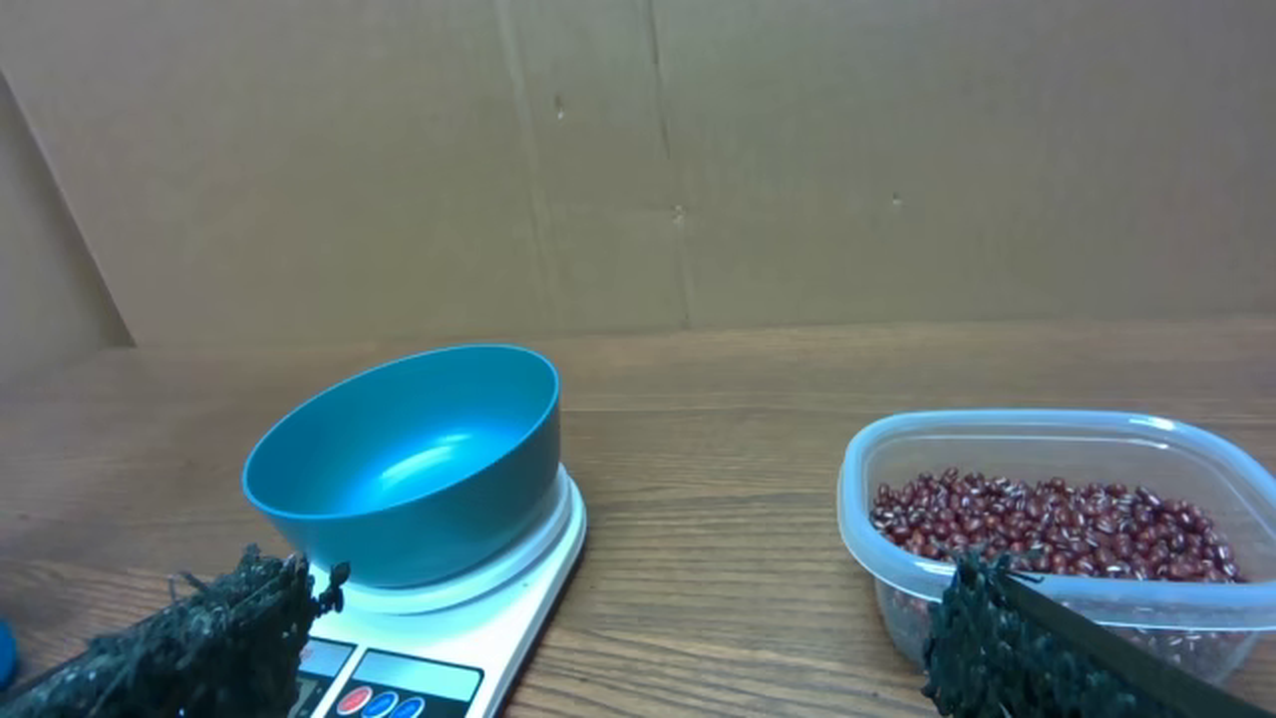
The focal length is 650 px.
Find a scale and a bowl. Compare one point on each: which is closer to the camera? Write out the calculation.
Scale: pixel (419, 655), depth ≈ 30.4 cm
Bowl: pixel (401, 475), depth ≈ 40.9 cm
Comparison: 30.4 < 40.9
Answer: scale
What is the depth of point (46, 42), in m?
0.730
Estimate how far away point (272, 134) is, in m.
0.700
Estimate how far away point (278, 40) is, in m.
0.652
